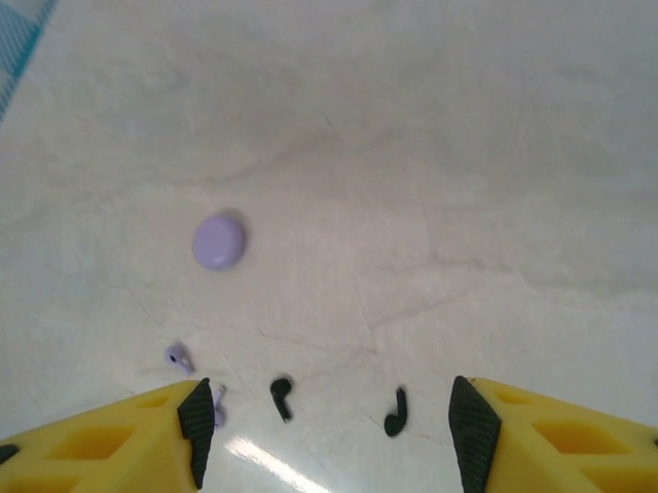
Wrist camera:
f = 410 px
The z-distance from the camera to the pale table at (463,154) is 30.5 cm.
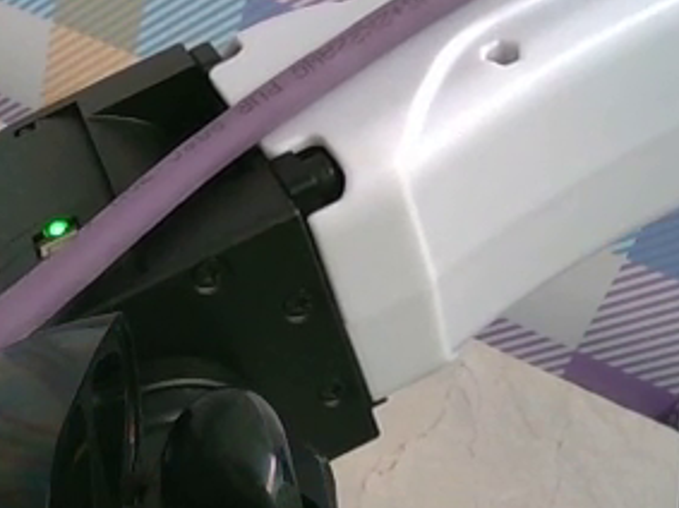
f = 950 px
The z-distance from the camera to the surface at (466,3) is 16.5 cm.
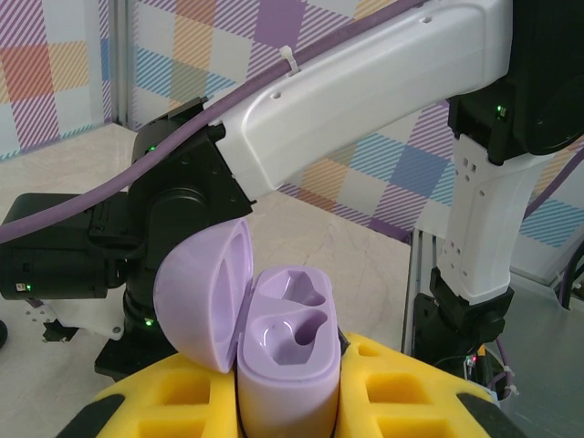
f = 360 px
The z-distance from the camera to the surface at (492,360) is 51.4 cm.
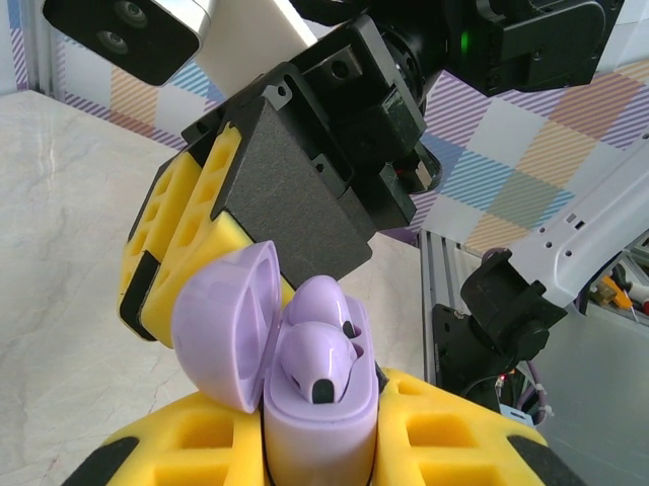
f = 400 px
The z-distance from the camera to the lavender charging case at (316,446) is 6.1 cm.
